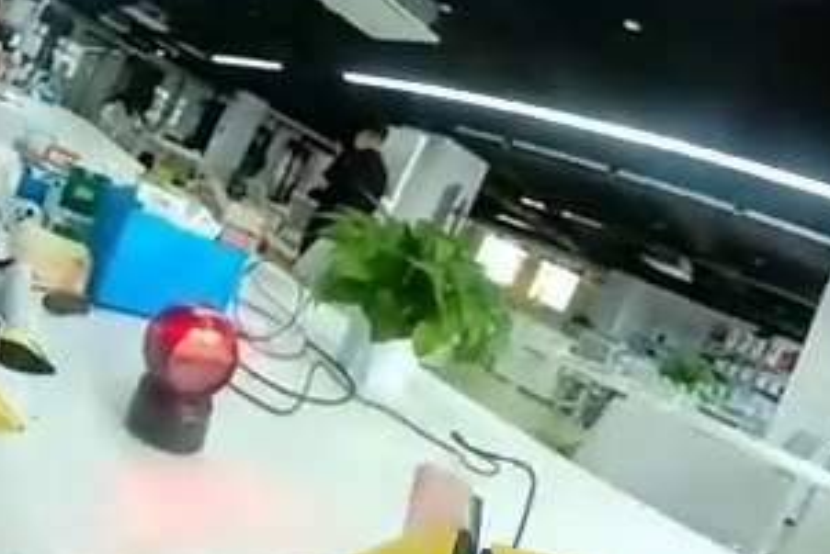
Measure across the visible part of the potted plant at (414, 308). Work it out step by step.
True span ≈ 24.2 cm
Opposite edges: (387, 218), (430, 358)
Apparent span = √((430 − 387)² + (358 − 218)²) = 146 px
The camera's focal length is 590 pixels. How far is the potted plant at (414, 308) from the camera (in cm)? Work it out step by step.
Distance = focal length × true span ÷ apparent span = 590 × 24.2 ÷ 146 = 97.8 cm
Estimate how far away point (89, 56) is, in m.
4.962
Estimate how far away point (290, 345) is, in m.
0.996
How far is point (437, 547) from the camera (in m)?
0.096
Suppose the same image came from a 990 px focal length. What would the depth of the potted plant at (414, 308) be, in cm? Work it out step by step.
Distance = focal length × true span ÷ apparent span = 990 × 24.2 ÷ 146 = 164.1 cm
